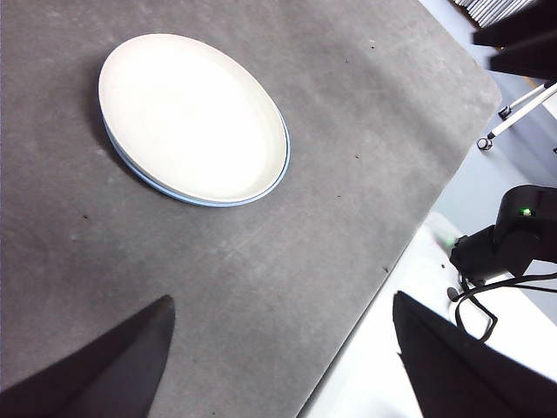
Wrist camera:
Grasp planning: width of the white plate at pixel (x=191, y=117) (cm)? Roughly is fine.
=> 21 centimeters.
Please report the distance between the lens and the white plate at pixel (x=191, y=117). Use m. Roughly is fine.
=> 0.44 meters.
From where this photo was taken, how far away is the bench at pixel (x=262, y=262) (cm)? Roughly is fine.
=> 40 centimeters.
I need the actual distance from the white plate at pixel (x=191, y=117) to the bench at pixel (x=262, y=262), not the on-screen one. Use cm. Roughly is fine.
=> 18 centimeters.
